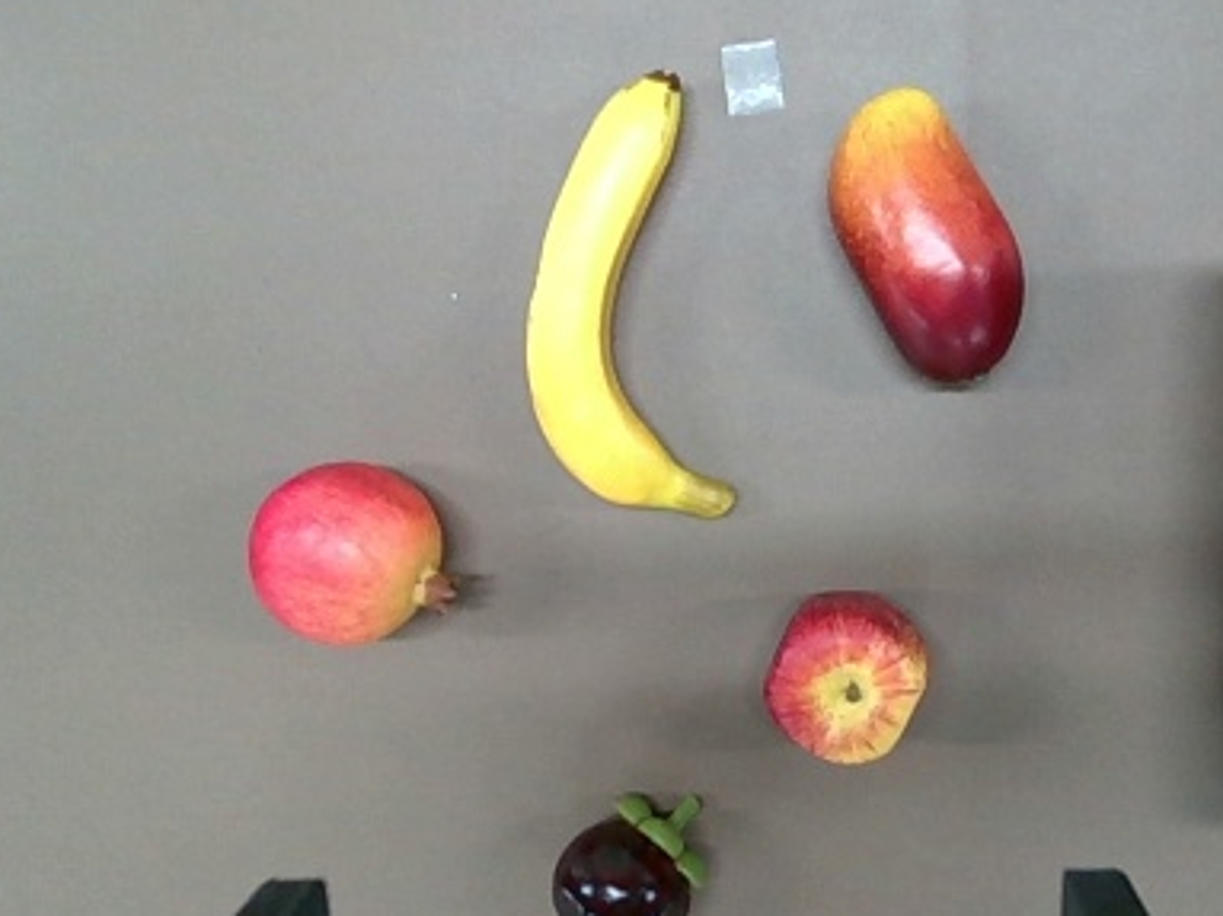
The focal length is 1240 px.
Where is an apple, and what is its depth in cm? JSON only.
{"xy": [847, 675], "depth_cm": 50.2}
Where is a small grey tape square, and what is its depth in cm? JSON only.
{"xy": [748, 62], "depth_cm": 53.2}
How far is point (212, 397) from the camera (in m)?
0.56
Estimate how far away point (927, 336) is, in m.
0.50
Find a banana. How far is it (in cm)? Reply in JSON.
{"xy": [598, 435], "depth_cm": 52.5}
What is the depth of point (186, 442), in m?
0.56
